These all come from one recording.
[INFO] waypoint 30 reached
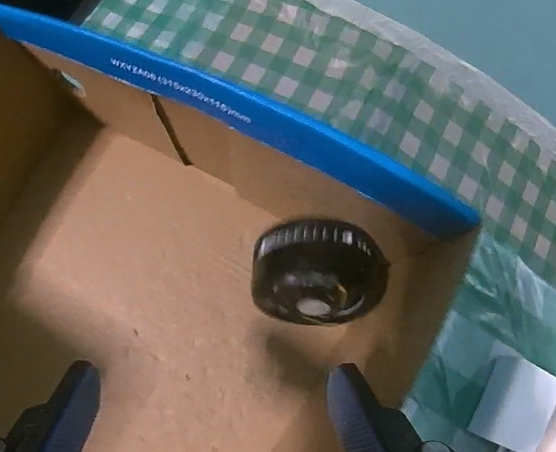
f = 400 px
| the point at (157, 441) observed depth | 0.193 metres |
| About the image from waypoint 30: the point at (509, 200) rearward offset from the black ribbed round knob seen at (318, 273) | 0.443 metres |
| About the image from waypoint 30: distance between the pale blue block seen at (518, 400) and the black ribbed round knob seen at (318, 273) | 0.147 metres |
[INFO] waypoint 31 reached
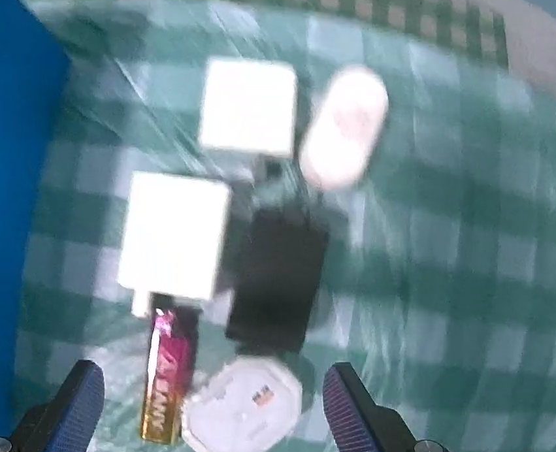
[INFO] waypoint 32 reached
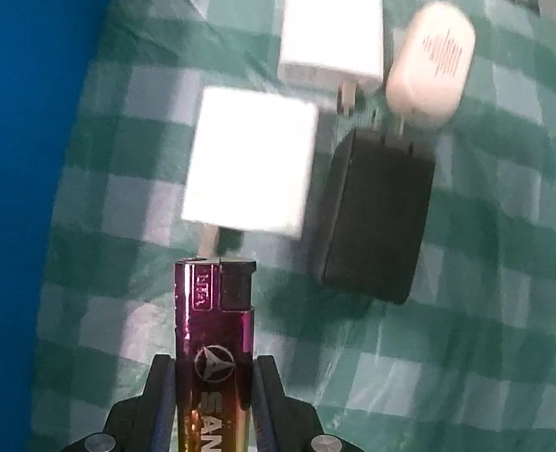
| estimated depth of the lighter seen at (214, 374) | 0.109 metres |
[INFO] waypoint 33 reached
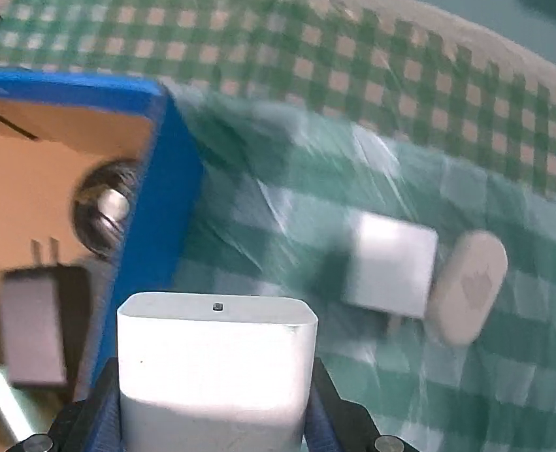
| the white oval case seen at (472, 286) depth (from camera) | 0.215 metres |
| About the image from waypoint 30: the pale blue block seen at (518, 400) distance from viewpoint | 0.184 metres |
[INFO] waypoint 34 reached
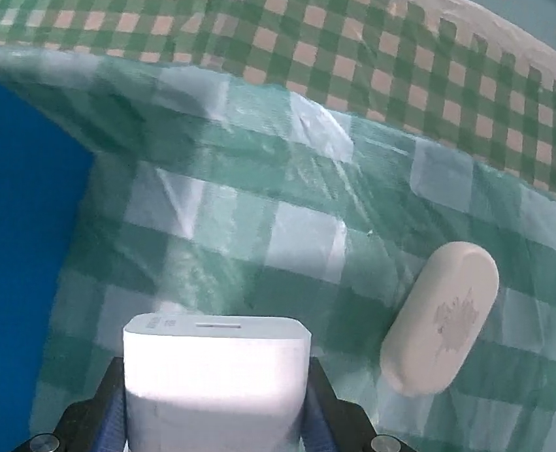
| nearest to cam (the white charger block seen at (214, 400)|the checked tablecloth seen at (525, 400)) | the white charger block |
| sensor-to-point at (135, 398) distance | 0.089 metres |
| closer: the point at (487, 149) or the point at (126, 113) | the point at (126, 113) |
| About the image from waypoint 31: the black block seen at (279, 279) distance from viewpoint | 0.182 metres |
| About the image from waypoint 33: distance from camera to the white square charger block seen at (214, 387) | 0.091 metres |
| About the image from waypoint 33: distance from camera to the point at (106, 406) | 0.082 metres |
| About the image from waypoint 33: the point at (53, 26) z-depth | 0.632 metres |
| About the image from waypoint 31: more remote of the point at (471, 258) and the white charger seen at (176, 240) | the point at (471, 258) |
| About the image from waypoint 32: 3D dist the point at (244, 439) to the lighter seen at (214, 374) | 0.024 metres |
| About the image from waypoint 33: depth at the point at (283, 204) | 0.244 metres |
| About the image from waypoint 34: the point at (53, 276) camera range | 0.162 metres |
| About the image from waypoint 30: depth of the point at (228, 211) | 0.226 metres |
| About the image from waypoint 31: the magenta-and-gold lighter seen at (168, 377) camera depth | 0.202 metres |
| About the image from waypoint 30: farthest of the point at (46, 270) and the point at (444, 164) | the point at (444, 164) |
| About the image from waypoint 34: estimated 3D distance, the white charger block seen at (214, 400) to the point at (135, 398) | 0.020 metres |
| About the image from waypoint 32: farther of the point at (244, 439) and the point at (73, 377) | the point at (73, 377) |
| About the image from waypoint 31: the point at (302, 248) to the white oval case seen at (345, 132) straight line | 0.068 metres |
